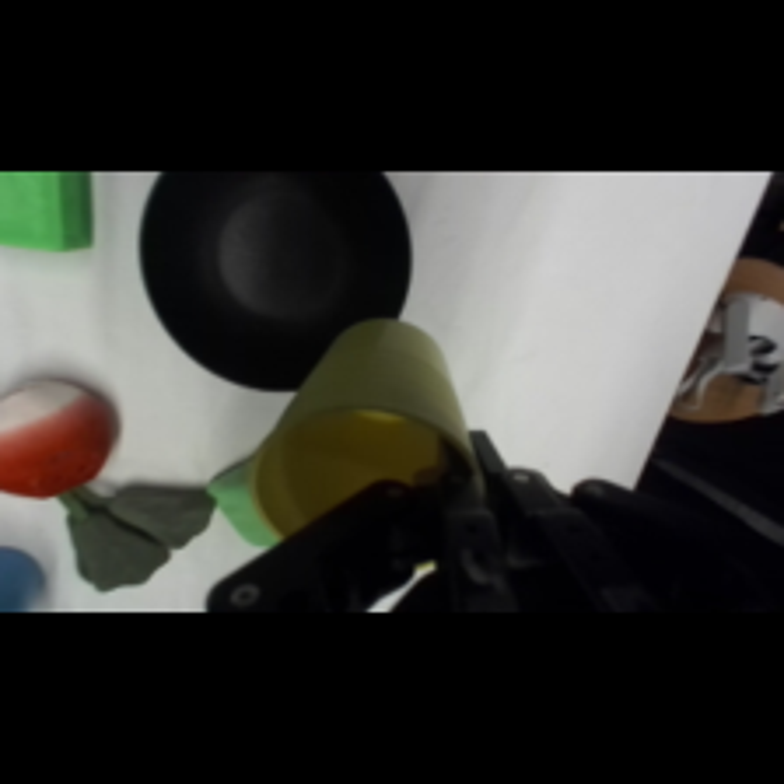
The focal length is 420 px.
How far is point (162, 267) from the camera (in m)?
0.27
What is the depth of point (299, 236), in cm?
32.9
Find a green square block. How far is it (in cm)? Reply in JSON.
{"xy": [40, 211], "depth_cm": 24.5}
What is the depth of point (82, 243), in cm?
27.8
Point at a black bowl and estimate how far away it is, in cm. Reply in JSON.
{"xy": [253, 274], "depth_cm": 32.9}
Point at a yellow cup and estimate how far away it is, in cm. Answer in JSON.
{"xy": [383, 404], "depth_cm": 12.0}
